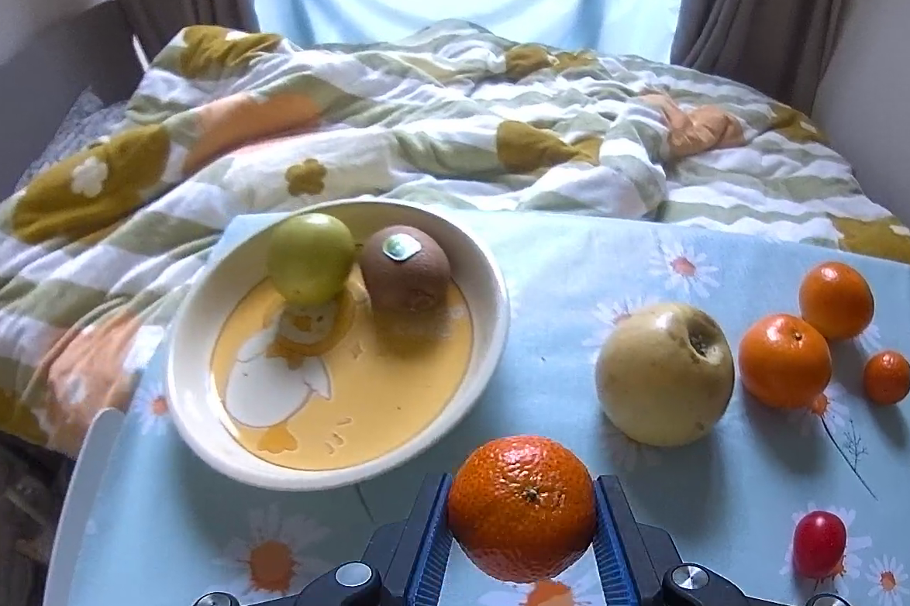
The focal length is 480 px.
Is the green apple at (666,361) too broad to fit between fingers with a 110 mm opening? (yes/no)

No

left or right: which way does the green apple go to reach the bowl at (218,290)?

left

